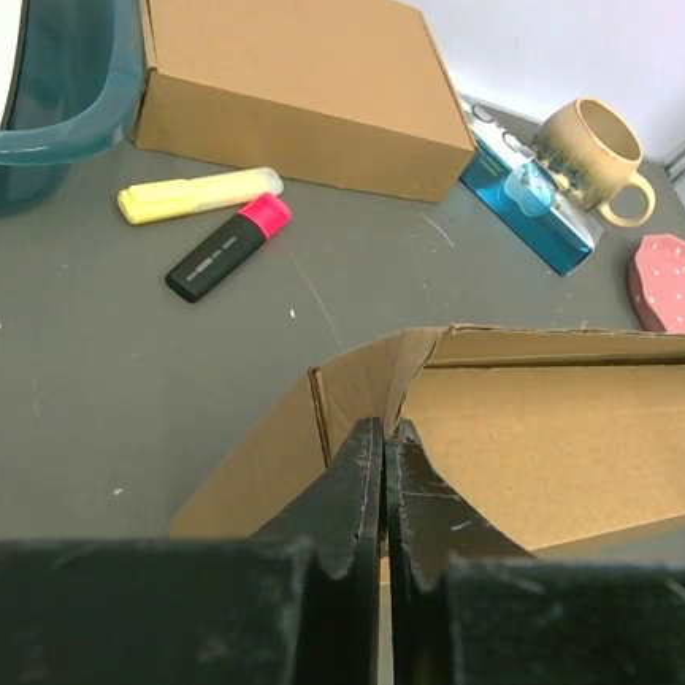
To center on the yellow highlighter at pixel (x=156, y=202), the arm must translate left.
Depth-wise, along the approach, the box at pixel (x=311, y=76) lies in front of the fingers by 36.1 cm.
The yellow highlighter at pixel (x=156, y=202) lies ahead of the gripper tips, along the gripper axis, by 23.7 cm.
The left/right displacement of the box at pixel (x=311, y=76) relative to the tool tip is 5.5 cm left.
